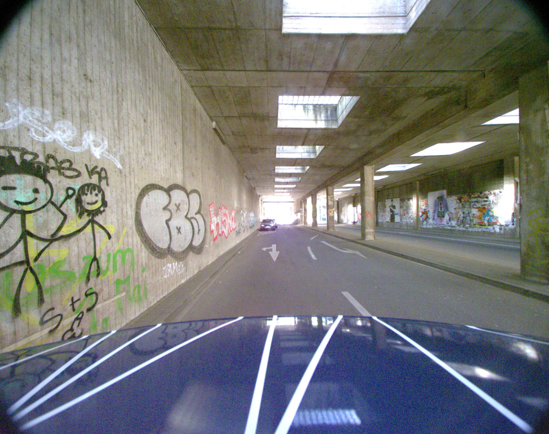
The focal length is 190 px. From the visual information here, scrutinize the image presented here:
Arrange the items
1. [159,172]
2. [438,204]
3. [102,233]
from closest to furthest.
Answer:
[102,233], [159,172], [438,204]

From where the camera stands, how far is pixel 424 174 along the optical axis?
16.3 metres

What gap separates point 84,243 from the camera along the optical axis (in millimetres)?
2166

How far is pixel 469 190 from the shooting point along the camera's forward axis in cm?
1315

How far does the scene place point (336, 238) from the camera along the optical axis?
13.4 meters

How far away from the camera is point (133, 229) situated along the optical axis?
295 centimetres

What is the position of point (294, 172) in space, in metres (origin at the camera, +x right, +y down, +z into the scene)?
(1.47, -3.56, 14.80)

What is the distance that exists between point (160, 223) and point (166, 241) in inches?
15.5

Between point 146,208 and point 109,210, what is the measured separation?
767 millimetres

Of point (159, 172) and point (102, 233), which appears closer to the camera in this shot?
point (102, 233)

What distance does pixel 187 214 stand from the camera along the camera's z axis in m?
4.80

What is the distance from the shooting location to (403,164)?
41.6 feet

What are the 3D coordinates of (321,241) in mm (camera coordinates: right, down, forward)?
(2961, 1438, 12441)

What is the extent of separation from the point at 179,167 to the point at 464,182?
17841 millimetres

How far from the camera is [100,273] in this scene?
2369mm

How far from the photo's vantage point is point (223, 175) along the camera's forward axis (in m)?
8.51

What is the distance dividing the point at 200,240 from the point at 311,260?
162 inches

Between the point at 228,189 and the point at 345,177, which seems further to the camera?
the point at 345,177

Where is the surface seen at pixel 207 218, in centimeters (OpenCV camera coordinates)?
(-220, -1, 626)

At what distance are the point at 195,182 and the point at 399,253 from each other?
298 inches

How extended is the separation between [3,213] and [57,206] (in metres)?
0.38

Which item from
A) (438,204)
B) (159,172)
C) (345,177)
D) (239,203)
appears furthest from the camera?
(438,204)

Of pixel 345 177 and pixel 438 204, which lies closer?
pixel 345 177
